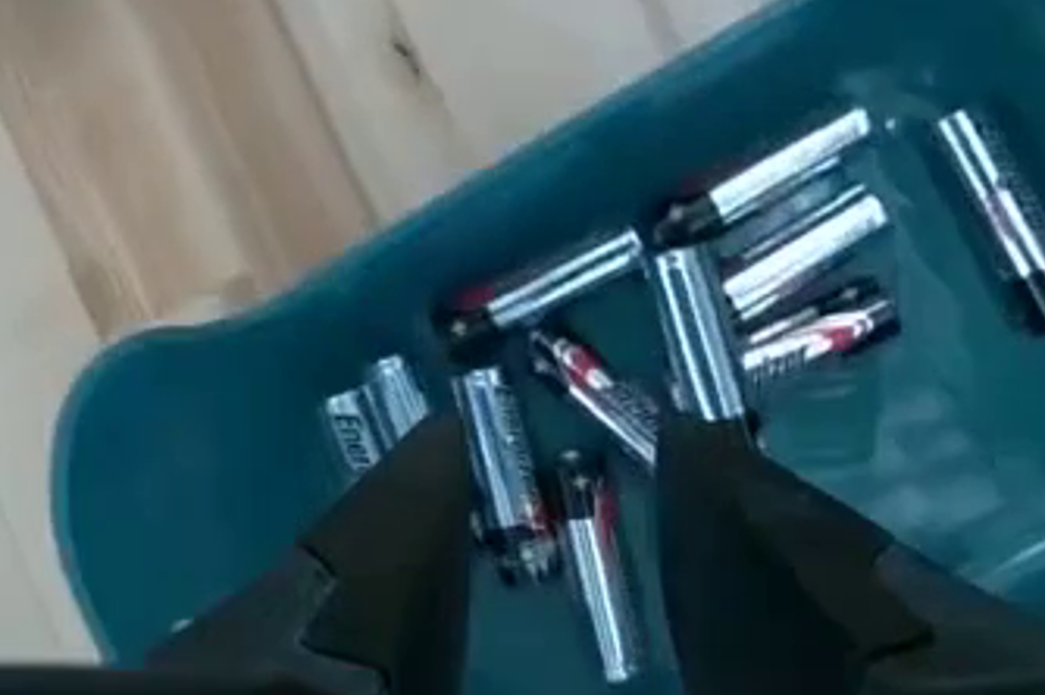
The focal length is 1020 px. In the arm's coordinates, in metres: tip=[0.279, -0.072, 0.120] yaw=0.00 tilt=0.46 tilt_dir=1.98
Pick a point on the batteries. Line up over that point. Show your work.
Batteries: at (743, 298)
Spot straight below the gripper: (614, 414)
Offset right in the image ~ 0.027 m
Offset up in the image ~ 0.025 m
Image right, in the arm's axes = (cos(yaw), sin(yaw)) = (cos(0.00), sin(0.00)) = (1.000, 0.000)
Image up, in the arm's axes = (-sin(yaw), cos(yaw)) = (0.000, 1.000)
Move = offset right * image right + offset up * image up = 0.027 * (1.000, 0.000) + 0.025 * (0.000, 1.000) = (0.027, 0.025) m
Goal = tip + move = (0.279, -0.072) + (0.027, 0.025) = (0.306, -0.047) m
Length of the move = sqrt(0.027**2 + 0.025**2) = 0.037 m
Already lined up (within 0.02 m)? 0.037 >= 0.02, so no
